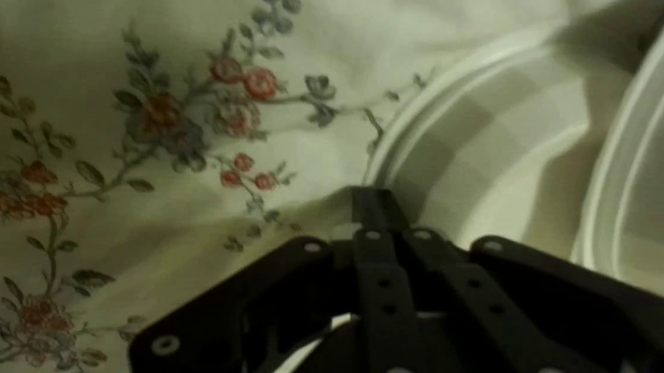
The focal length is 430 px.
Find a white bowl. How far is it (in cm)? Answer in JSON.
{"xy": [485, 156], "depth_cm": 14.5}
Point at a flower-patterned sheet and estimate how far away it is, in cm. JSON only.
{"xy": [164, 88], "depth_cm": 14.0}
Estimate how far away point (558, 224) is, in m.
0.158
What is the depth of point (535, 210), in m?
0.155
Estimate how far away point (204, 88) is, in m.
0.142
